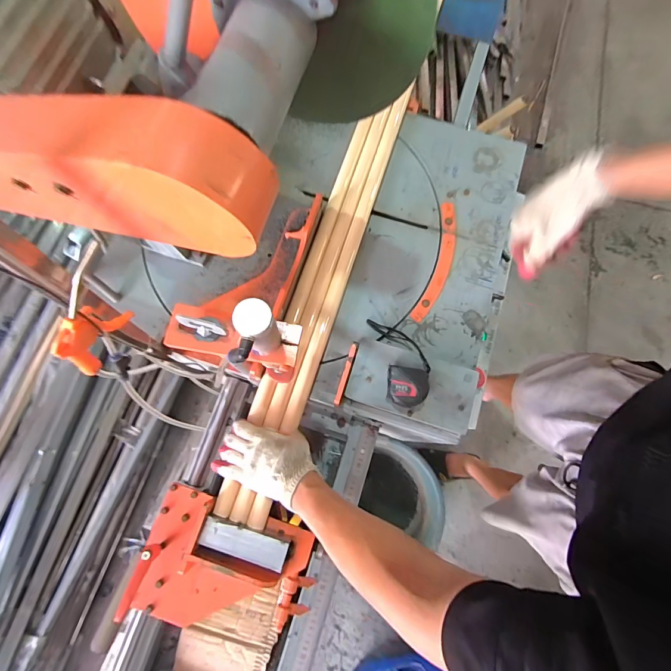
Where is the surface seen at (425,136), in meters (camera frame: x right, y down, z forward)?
(0.185, -0.410, 0.788)

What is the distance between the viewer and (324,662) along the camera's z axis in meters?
1.175

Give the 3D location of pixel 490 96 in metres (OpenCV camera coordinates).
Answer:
(0.659, -1.013, 1.622)

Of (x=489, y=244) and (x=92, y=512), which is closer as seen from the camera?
(x=489, y=244)

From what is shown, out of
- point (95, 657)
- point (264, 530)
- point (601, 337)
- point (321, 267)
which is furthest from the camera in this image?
point (601, 337)

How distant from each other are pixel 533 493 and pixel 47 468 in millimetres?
1374

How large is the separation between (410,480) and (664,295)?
1302 millimetres

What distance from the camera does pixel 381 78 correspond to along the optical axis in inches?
18.52

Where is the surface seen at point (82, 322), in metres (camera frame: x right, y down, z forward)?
(-0.258, -0.014, 0.389)

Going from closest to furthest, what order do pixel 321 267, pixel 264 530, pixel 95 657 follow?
pixel 264 530, pixel 321 267, pixel 95 657

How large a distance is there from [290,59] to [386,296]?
0.404 meters

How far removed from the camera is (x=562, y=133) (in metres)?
1.682

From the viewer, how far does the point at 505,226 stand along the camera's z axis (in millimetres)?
742

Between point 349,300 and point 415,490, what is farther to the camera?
point 415,490

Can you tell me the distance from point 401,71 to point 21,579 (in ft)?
5.532

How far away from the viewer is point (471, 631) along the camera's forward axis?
0.874ft

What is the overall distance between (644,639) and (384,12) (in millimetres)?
554

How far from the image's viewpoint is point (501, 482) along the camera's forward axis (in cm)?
102.1

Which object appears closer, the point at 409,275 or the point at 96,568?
the point at 409,275

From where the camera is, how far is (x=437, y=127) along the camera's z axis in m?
0.797

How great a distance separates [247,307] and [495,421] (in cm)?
119.4

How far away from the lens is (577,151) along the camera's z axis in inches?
71.68

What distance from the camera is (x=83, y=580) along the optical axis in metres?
1.221
